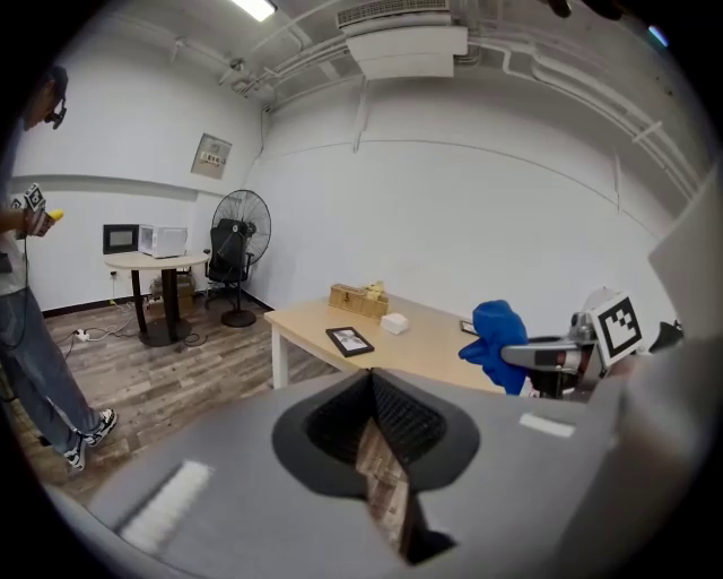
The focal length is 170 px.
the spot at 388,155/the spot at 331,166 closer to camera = spot at 388,155
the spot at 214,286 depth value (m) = 2.04
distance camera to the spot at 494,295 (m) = 1.08
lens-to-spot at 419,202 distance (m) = 1.25
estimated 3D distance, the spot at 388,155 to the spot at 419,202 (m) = 0.57
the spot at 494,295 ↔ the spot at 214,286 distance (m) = 3.33
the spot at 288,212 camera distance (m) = 1.85
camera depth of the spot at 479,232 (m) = 1.08
